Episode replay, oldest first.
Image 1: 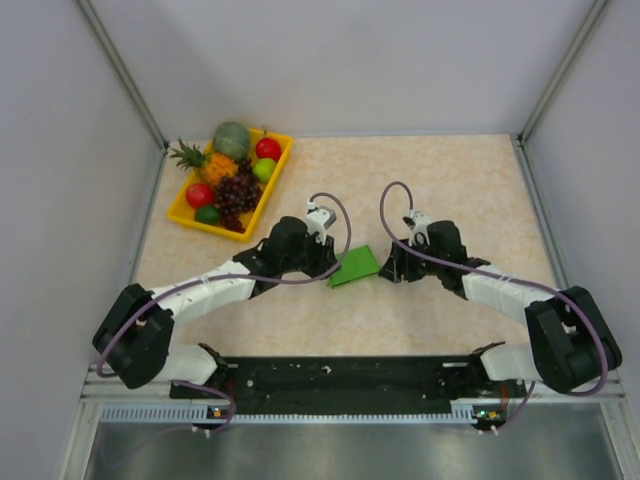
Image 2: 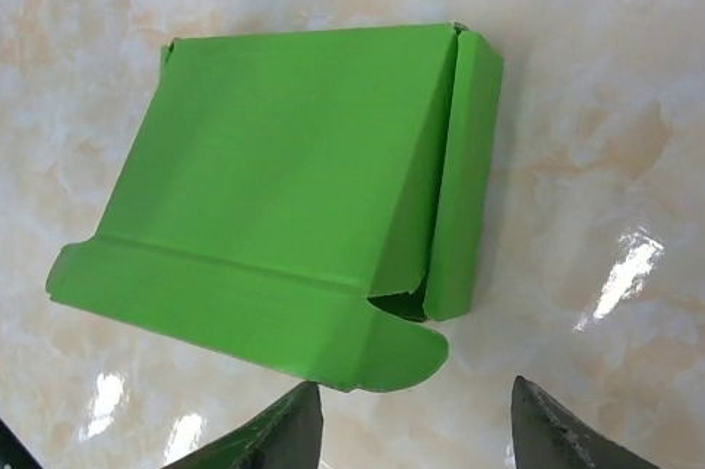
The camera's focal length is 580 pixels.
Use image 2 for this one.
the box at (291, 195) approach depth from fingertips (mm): 51
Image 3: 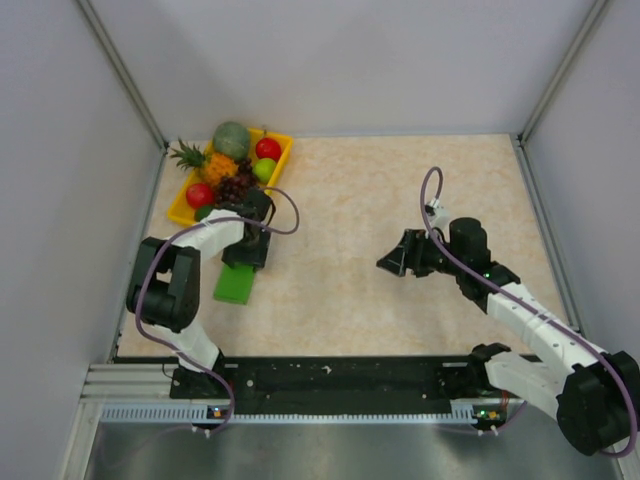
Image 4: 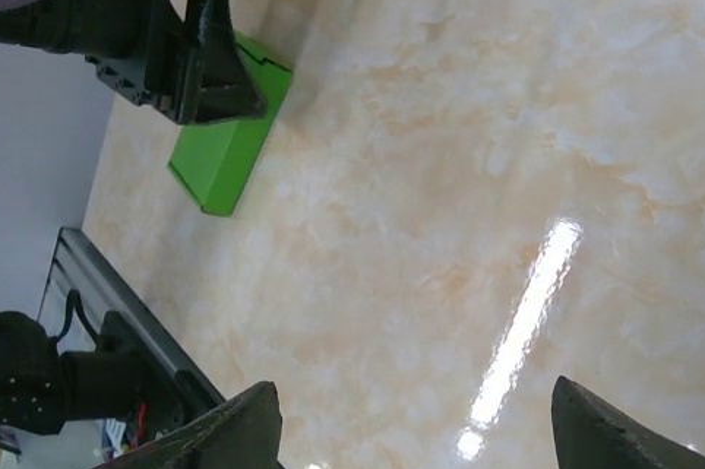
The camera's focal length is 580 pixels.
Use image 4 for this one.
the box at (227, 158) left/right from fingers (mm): 153 left
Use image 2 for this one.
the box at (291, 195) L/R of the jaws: left
